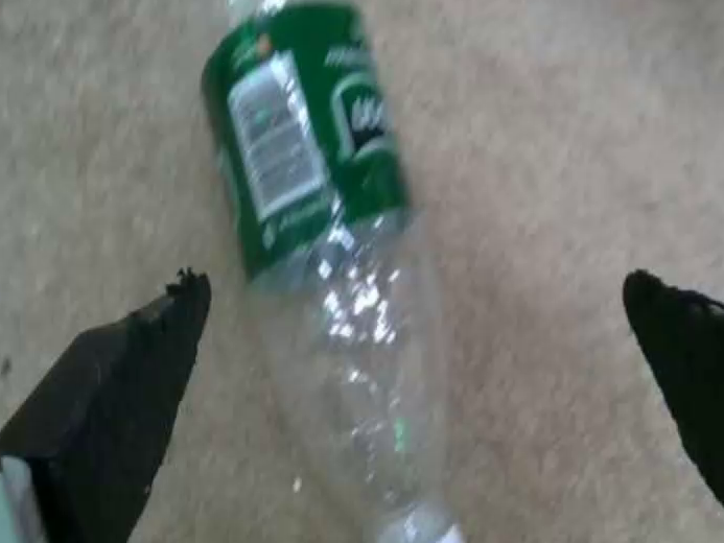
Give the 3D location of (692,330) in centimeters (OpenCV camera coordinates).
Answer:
(6.6, 0.9, 9.8)

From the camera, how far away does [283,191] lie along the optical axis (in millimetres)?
159

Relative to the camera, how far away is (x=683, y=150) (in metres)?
0.270

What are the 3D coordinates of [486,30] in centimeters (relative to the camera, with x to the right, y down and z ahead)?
(6.2, -9.0, 25.5)

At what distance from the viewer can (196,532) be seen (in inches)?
7.12

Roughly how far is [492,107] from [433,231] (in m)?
0.060

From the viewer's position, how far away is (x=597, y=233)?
246 mm

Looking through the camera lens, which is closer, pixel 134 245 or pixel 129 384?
pixel 129 384

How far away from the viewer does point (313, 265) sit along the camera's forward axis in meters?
0.161

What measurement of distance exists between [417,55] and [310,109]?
10.2cm

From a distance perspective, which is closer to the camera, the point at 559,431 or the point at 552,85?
the point at 559,431

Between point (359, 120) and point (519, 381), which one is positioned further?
point (519, 381)

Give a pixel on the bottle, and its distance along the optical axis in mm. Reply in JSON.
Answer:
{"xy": [325, 231], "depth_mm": 158}

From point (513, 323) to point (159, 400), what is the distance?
16.9 cm

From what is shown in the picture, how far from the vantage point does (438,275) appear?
0.223 metres

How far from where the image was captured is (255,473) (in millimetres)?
189

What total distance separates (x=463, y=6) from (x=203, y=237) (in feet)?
0.502

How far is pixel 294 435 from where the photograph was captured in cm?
19.4
